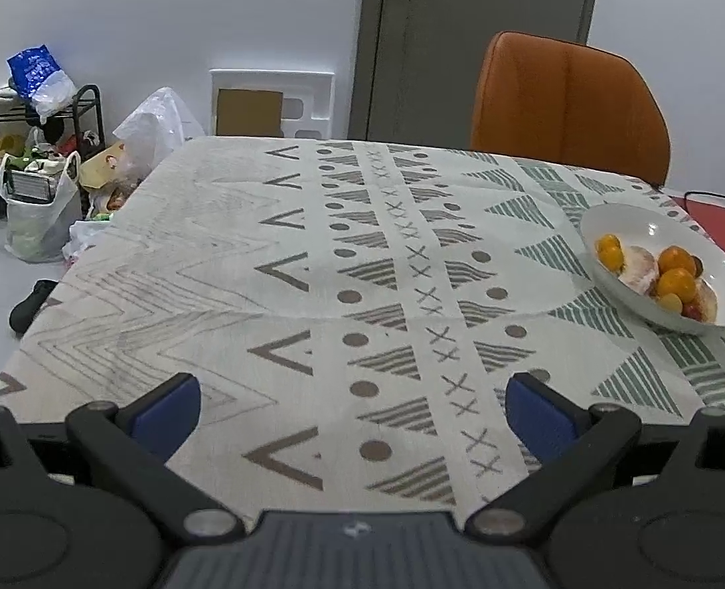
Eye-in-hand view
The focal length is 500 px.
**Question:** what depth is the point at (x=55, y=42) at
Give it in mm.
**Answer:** That's 1472 millimeters.

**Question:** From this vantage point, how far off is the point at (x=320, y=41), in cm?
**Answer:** I'd estimate 160.1 centimeters.

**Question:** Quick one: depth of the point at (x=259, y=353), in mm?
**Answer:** That's 324 millimeters.

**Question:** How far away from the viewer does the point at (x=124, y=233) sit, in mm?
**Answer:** It's 414 millimeters away.

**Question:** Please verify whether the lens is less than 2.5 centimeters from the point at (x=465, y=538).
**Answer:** no

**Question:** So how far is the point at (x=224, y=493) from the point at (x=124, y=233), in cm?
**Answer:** That's roughly 27.9 centimeters.

